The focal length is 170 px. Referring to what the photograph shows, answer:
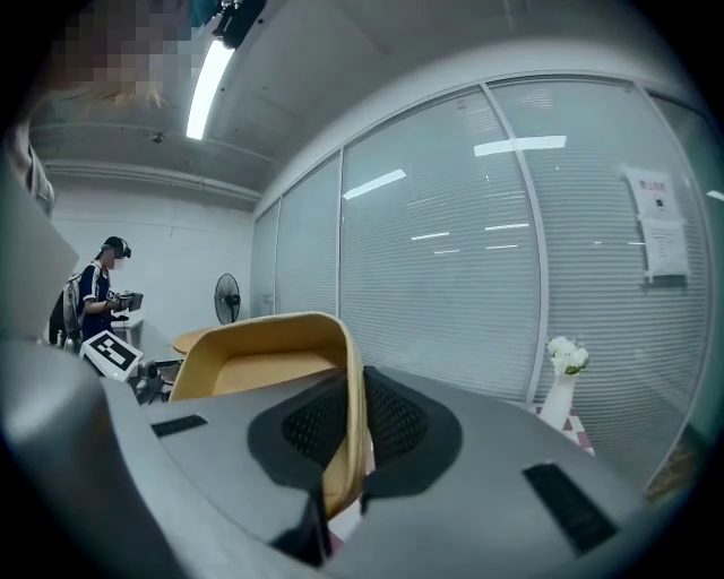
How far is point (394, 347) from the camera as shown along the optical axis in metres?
0.88

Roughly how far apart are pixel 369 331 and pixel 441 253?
1.938ft

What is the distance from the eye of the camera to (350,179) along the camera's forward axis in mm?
1126

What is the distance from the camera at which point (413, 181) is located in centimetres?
82.4

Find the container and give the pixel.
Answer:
(266, 363)

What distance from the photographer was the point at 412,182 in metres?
0.83

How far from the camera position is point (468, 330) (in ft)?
2.14

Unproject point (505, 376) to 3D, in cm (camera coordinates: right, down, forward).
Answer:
(58.7, 38.3, 53.3)

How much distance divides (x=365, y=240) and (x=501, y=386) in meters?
1.02

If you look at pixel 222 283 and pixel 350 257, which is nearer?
pixel 350 257

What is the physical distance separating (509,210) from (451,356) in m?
0.68

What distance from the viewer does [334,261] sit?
119.1 centimetres

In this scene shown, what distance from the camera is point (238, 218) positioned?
240.4 cm

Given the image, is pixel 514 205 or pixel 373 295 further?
pixel 373 295

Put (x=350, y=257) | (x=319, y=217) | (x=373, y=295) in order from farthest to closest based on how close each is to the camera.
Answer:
1. (x=319, y=217)
2. (x=350, y=257)
3. (x=373, y=295)

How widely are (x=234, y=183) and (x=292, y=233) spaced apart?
203.7 centimetres

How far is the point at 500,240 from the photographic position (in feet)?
1.89

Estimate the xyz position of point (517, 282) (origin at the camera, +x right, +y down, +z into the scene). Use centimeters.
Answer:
(60.4, -0.6, 53.3)
